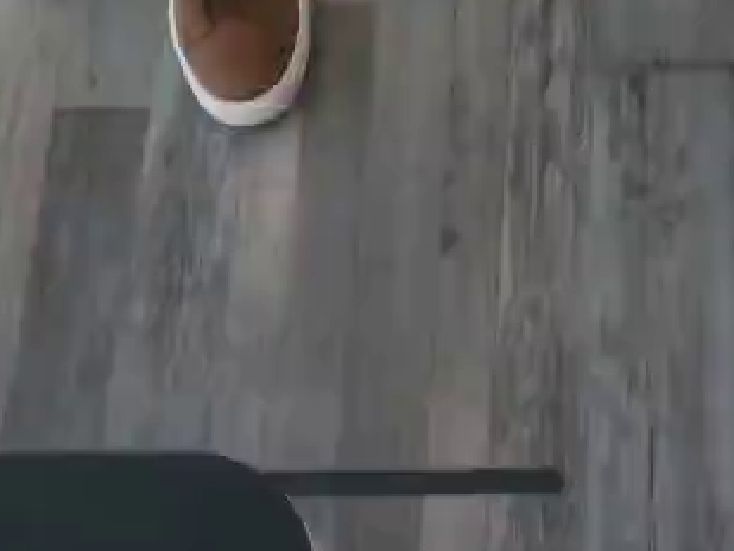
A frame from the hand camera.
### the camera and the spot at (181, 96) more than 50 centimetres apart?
Yes

